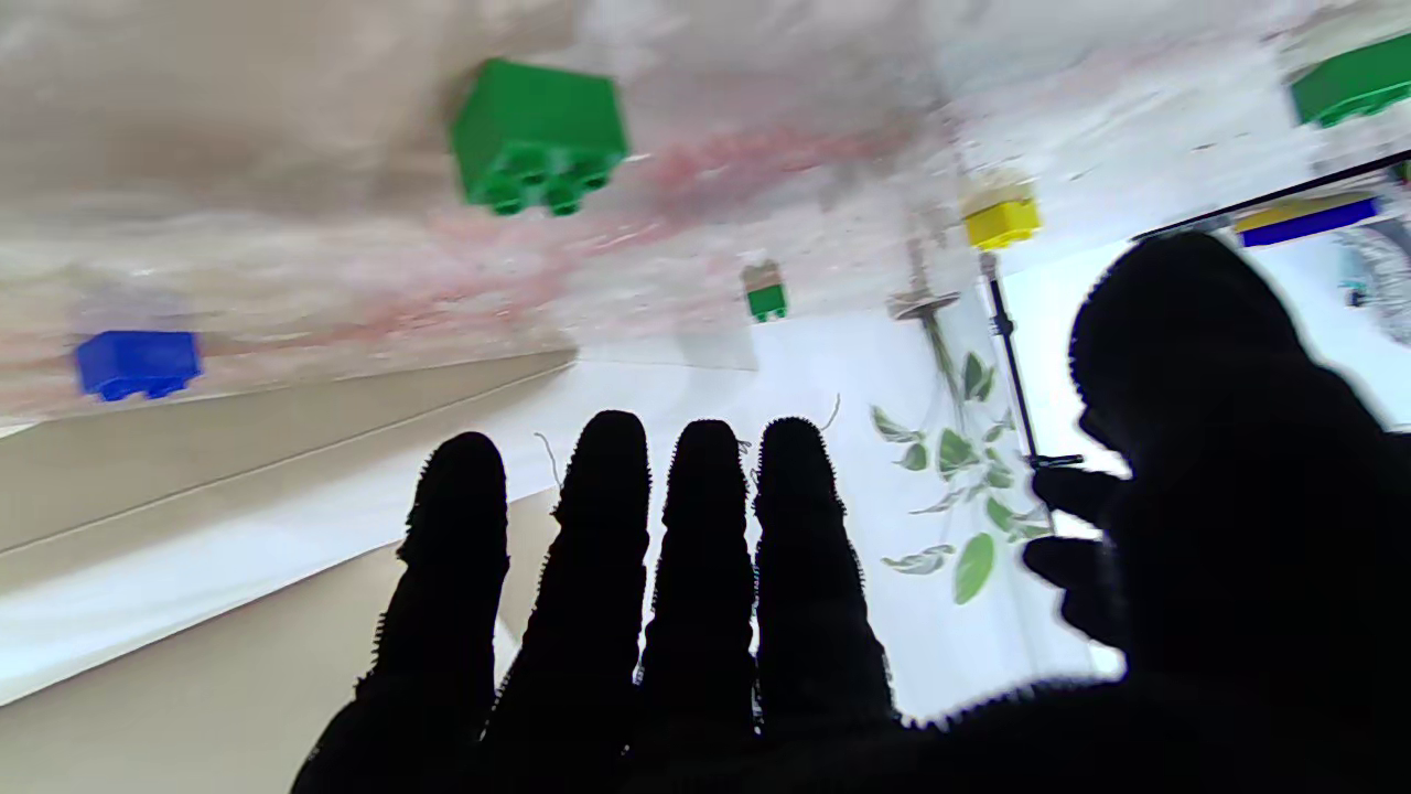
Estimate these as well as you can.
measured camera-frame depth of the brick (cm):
13
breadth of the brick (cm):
4
